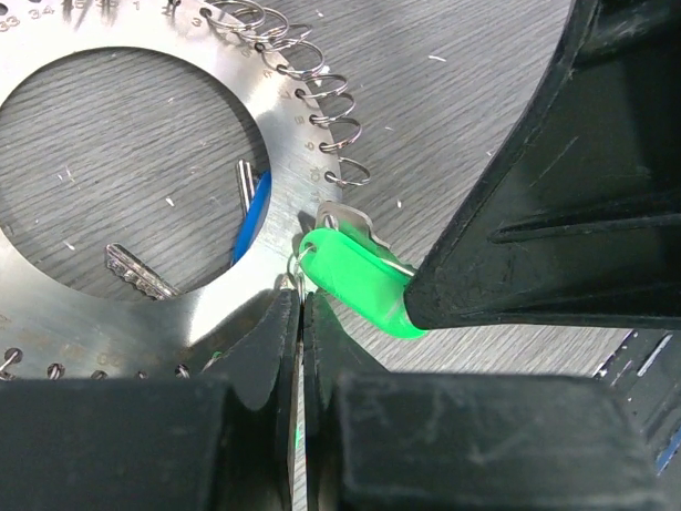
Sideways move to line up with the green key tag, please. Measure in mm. 13 right
